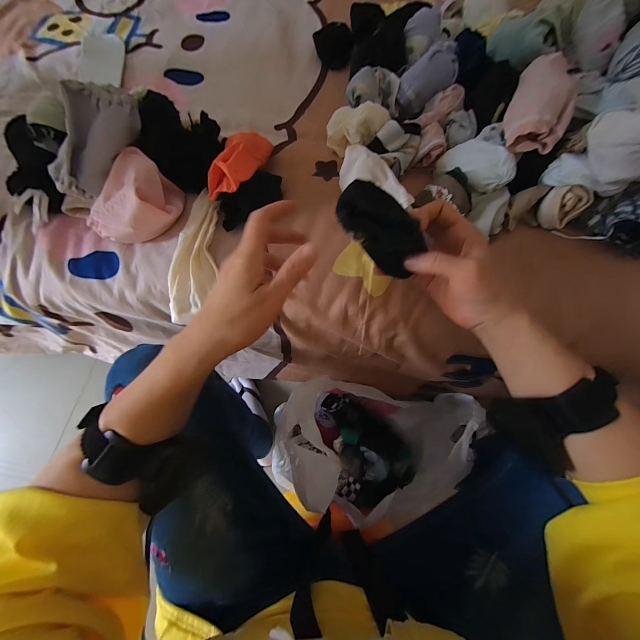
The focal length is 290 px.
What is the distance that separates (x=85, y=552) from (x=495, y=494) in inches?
15.84

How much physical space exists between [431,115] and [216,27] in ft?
1.594

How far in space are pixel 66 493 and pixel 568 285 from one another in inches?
21.01

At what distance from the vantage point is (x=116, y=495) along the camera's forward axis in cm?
23.0

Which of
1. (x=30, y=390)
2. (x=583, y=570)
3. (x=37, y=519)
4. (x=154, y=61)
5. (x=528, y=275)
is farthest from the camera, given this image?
(x=30, y=390)

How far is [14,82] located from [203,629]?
84.3 cm

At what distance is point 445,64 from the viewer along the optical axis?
0.392 m

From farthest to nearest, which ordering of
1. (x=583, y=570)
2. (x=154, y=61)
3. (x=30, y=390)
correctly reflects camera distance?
(x=30, y=390) → (x=154, y=61) → (x=583, y=570)

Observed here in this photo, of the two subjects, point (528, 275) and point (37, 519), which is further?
point (528, 275)

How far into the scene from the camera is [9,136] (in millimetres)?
373

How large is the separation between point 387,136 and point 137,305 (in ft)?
1.292

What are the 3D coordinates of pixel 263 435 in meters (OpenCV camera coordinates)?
(-0.117, 0.239, 0.593)

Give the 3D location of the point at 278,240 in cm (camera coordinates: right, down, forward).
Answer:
(-4.2, -8.1, 29.2)

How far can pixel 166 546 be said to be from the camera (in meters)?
0.325

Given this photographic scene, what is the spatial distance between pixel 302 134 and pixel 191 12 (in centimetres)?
41.0

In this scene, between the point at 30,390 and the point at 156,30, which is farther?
the point at 30,390

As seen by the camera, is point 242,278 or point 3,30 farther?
point 3,30

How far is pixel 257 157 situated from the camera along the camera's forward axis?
368 mm

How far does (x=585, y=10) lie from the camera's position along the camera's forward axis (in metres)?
0.336

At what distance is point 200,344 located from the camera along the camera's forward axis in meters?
0.219

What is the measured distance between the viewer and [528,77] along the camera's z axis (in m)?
0.332

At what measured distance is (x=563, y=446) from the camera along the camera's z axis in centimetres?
26.0

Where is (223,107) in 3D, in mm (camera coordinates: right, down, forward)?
(-159, -349, 473)
